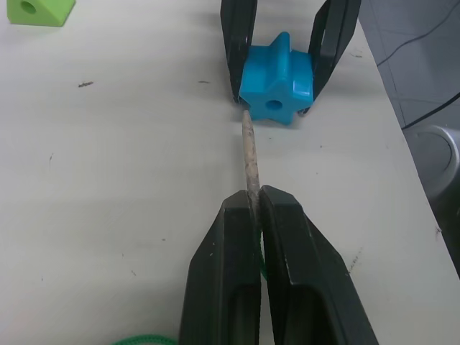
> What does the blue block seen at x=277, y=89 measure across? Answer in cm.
Somewhere near 3.3 centimetres.
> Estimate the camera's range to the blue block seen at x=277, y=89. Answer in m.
It's 0.126 metres away.
